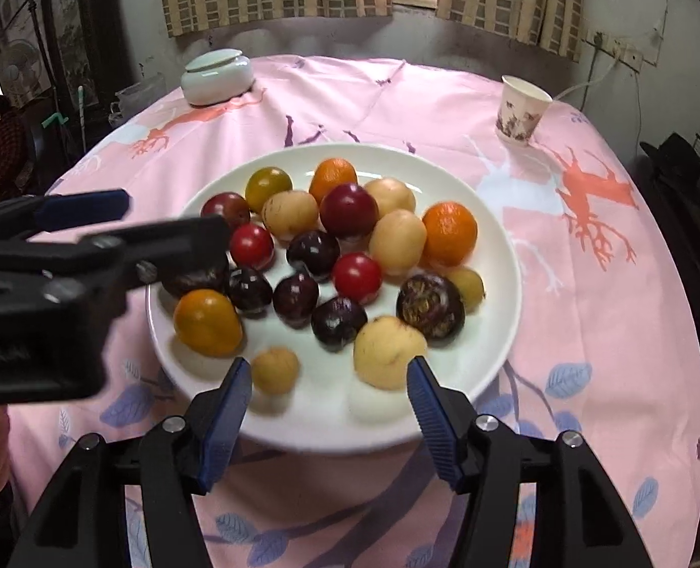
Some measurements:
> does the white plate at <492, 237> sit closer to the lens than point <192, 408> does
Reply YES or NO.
NO.
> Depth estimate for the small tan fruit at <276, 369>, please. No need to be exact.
6 inches.
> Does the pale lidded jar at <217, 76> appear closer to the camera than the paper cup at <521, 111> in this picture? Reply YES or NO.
NO.
